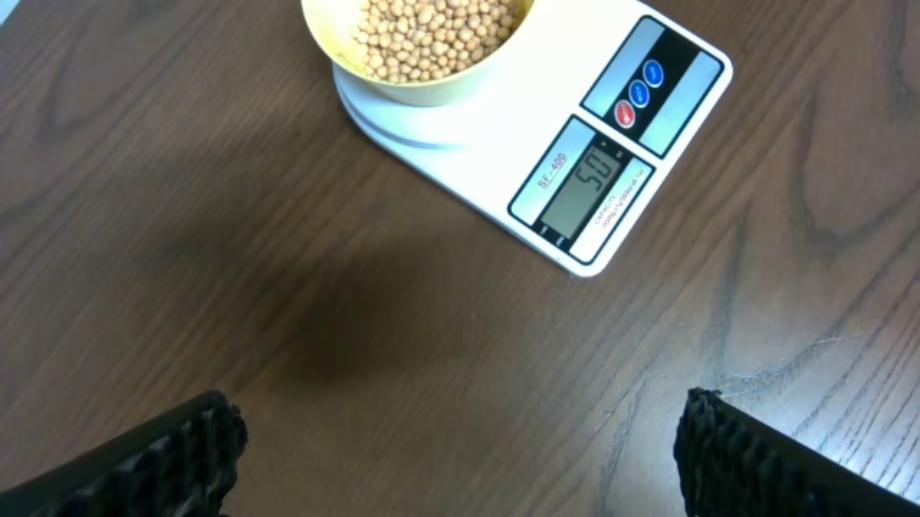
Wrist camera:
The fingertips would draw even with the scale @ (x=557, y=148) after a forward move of 189 mm.
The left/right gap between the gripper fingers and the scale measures 52 mm right.
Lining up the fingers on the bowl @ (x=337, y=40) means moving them 64 mm left and 68 mm up.
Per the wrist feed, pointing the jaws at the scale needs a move up.
